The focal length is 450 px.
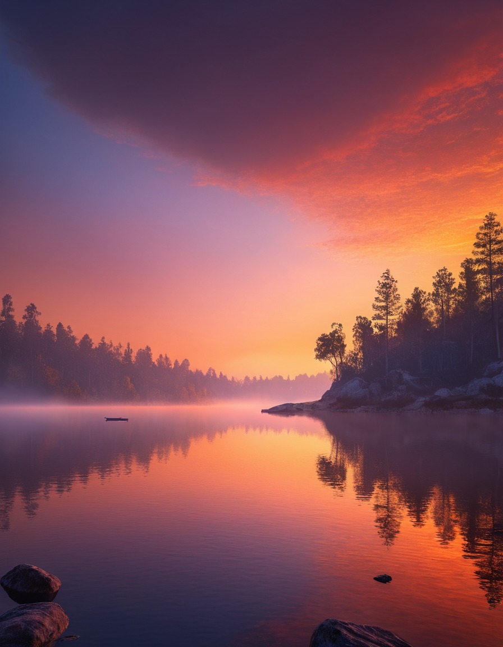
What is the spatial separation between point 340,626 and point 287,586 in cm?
570

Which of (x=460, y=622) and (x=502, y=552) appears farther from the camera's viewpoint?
(x=502, y=552)

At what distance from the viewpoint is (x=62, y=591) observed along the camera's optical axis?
15.5 meters

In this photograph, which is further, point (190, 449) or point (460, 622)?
point (190, 449)

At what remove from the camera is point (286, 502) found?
2894cm

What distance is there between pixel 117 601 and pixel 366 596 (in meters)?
8.22

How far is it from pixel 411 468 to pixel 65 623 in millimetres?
32826

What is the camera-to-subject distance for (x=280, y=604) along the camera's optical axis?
14734 mm

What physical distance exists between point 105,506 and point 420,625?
20.1 metres

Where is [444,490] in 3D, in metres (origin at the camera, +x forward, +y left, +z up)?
(30.72, -13.07, -11.28)

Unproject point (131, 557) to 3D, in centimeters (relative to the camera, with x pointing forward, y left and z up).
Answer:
(1880, 499, -969)

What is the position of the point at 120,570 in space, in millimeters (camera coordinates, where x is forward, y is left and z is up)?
(17359, 4998, -9447)

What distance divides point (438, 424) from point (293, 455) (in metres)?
40.6

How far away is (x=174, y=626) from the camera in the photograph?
43.2ft

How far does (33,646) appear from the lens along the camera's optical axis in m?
11.3

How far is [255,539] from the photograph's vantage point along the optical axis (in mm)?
21328

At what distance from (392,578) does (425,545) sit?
4.21 meters

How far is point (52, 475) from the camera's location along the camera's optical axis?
37.2 meters

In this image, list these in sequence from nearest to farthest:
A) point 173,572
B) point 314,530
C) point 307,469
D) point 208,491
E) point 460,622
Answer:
point 460,622 → point 173,572 → point 314,530 → point 208,491 → point 307,469

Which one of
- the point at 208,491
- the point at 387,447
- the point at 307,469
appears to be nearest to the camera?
the point at 208,491

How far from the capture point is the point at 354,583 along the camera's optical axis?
53.2 ft

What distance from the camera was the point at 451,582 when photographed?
1611 centimetres

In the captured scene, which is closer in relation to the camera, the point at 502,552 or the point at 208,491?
the point at 502,552
